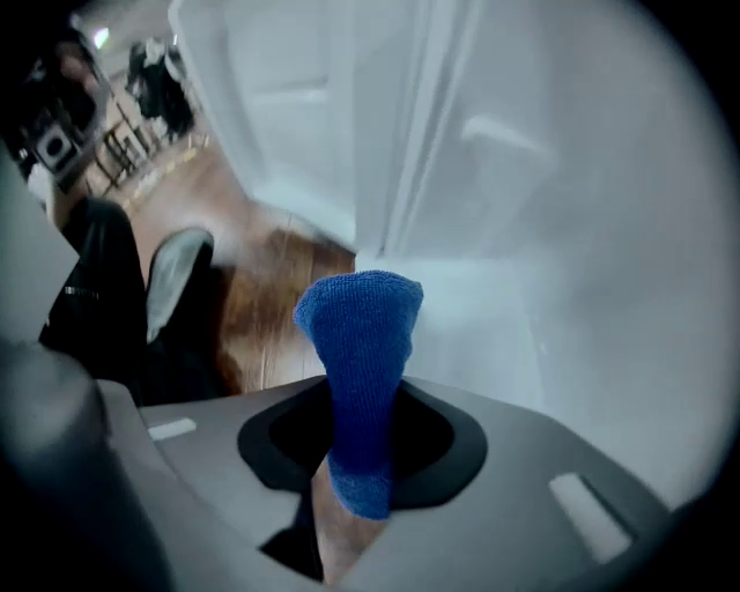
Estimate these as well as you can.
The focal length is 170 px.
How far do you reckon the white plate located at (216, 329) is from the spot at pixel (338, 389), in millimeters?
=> Not visible.
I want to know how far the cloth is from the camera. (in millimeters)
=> 75
